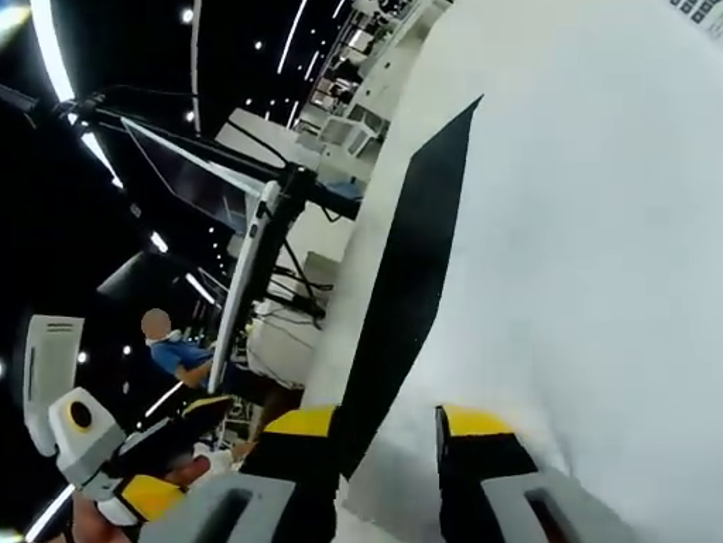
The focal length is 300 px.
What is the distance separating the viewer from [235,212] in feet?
1.513

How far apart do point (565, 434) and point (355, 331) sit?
0.223m

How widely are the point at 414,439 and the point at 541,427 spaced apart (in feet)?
0.249

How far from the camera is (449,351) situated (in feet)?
0.454

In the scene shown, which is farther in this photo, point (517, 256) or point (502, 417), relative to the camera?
point (517, 256)

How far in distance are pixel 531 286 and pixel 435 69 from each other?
0.452 metres

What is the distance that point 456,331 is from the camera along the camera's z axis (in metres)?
0.140

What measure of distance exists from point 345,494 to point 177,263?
159.0 cm

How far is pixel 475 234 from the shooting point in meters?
0.156

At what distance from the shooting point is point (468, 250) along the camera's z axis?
157 millimetres

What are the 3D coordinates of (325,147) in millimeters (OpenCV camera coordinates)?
(-428, -1416, 3207)

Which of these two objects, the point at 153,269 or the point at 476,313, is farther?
the point at 153,269

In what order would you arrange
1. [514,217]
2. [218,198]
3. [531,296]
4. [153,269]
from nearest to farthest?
[531,296] < [514,217] < [218,198] < [153,269]

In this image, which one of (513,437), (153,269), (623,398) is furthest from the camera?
(153,269)

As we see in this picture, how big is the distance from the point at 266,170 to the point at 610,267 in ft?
1.621

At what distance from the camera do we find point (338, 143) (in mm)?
3082

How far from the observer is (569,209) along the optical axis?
0.314 feet

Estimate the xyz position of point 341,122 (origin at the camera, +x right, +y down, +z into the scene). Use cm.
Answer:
(-23.0, -153.0, 279.7)

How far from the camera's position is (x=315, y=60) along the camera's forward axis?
4247 millimetres

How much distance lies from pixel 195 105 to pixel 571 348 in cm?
429.6

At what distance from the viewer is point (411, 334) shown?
0.181m

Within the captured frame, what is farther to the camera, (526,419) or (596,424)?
(526,419)

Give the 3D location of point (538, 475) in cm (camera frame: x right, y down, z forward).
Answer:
(4.7, 5.6, 5.6)
